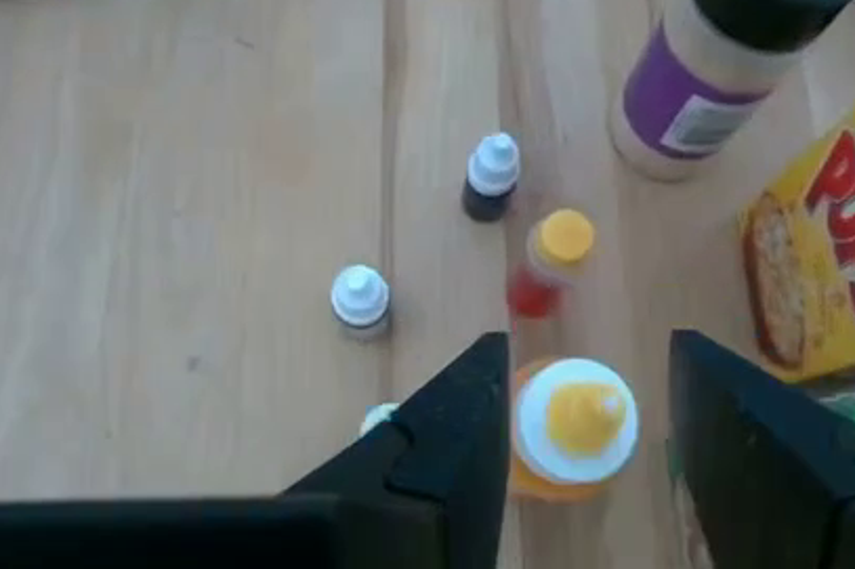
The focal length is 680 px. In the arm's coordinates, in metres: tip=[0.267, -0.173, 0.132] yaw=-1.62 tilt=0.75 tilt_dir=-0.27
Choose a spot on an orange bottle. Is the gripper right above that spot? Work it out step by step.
Orange bottle: pixel (572, 431)
Spot straight below the gripper: (530, 396)
Offset right in the picture: about 0.007 m
Offset up in the picture: about -0.008 m
Picture right, in the arm's axes = (cos(yaw), sin(yaw)) = (cos(-1.62), sin(-1.62)) = (-0.049, -0.999)
Picture up, in the arm's axes = (-sin(yaw), cos(yaw)) = (0.999, -0.049)
Move = offset right * picture right + offset up * picture up = 0.007 * (-0.049, -0.999) + (-0.008) * (0.999, -0.049) = (-0.008, -0.007) m
Target = tip + move = (0.267, -0.173) + (-0.008, -0.007) = (0.259, -0.180) m
Distance to move = sqrt((-0.008)^2 + (-0.007)^2) = 0.011 m
Lined up (within 0.02 m)? 0.011 < 0.02, so yes
